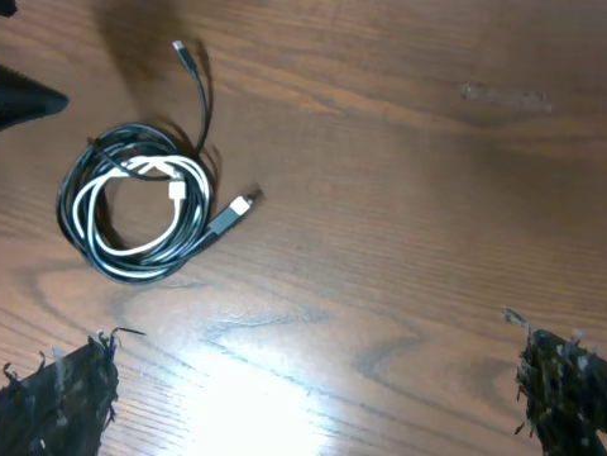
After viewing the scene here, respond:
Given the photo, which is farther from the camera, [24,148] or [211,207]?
[24,148]

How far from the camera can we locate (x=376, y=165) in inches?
14.66

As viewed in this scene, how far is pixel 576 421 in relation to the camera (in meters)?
0.07

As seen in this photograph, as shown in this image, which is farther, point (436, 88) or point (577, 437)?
point (436, 88)

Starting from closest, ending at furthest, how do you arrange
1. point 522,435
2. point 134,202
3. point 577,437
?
point 577,437 → point 522,435 → point 134,202

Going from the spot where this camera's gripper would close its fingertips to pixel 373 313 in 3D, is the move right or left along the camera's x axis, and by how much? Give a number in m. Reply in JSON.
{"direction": "right", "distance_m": 0.062}

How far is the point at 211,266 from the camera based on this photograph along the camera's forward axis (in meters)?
0.38

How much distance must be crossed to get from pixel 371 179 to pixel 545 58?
190 millimetres

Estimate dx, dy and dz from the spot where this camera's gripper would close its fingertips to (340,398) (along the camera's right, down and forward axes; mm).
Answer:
(32, 114, 262)

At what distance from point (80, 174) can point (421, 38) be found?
0.35 meters

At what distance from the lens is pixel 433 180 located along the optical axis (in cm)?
36.6

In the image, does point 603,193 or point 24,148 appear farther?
point 24,148

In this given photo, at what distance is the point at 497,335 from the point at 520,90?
21.7 cm

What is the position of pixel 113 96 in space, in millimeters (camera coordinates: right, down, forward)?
(-189, -130, 406)

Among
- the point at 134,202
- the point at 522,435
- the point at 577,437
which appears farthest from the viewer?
the point at 134,202

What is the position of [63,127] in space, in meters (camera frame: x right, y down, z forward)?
(-0.240, -0.101, 0.409)

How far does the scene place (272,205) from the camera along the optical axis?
37.9 centimetres

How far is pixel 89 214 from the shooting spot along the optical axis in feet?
1.22

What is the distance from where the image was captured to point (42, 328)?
0.39m

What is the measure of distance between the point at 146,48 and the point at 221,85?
0.294ft

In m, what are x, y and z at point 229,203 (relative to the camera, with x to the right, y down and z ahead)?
(-0.069, -0.023, 0.384)

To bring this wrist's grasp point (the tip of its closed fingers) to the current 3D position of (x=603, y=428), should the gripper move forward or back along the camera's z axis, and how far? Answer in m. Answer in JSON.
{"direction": "back", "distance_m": 0.030}

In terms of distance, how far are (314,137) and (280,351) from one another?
7.74 inches

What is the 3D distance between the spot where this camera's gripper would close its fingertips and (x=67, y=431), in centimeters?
5.1

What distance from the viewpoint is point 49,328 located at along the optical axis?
1.284 feet

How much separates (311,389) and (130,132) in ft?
0.94

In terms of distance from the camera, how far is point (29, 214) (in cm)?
40.4
